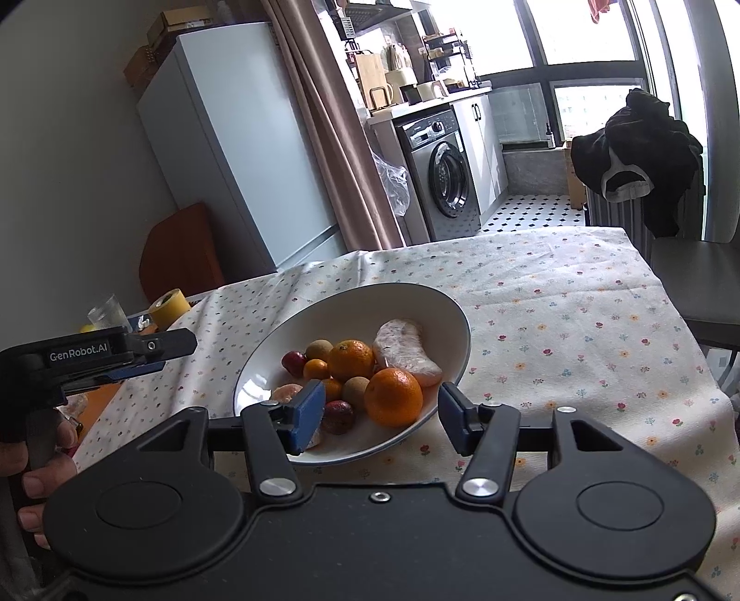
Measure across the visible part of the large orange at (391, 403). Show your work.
Real span ≈ 4.1 cm
Edge pixels: (382, 425), (406, 370)
Span in the image = sqrt((406 - 382)^2 + (425 - 370)^2) = 60 px
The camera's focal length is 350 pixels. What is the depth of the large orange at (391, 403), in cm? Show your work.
Depth = focal length * real span / span in the image = 350 * 4.1 / 60 = 23.9 cm
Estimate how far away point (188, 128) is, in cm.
89.9
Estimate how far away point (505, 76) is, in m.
2.09
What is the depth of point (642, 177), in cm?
74.1
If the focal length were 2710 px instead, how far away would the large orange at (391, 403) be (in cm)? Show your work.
Depth = focal length * real span / span in the image = 2710 * 4.1 / 60 = 185.2 cm
